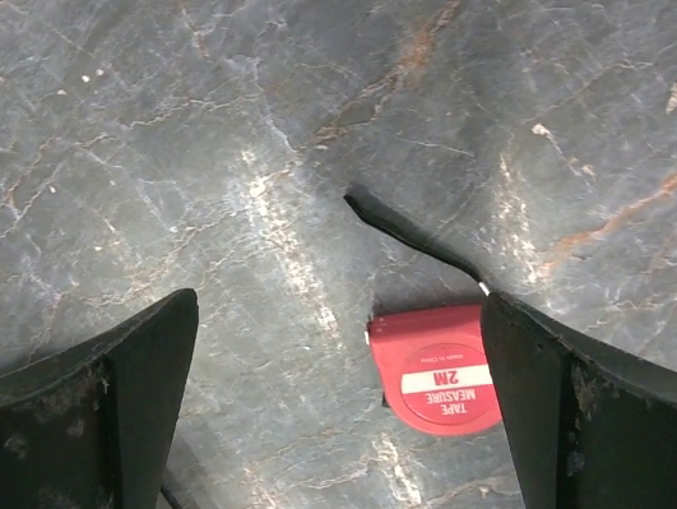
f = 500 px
Roughly how much farther back than the point at (520, 365) is the point at (54, 211)? No need to be exact. Spell it out.
Twelve centimetres.

Roughly how much farther back than the point at (574, 5) is the point at (473, 368)? No need to be exact. Spell it out.
Four centimetres.

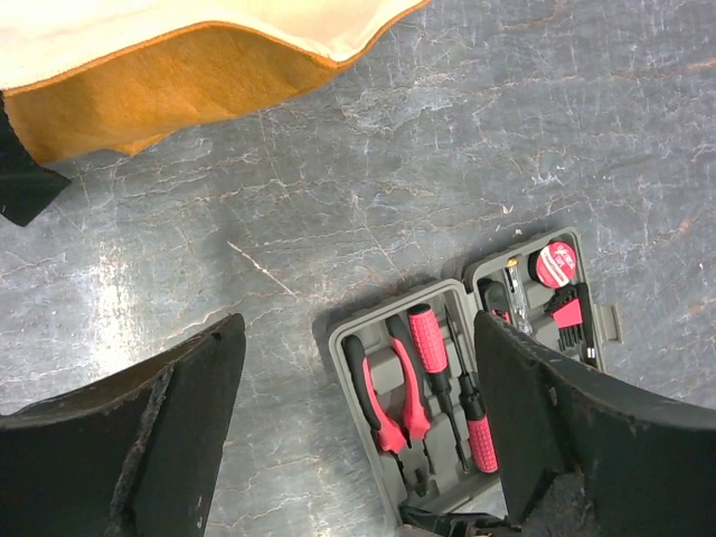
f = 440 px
Roughly how much farther back than the point at (694, 481) is the point at (469, 389)? No need to be exact. Spell it out.
Thirty-two centimetres.

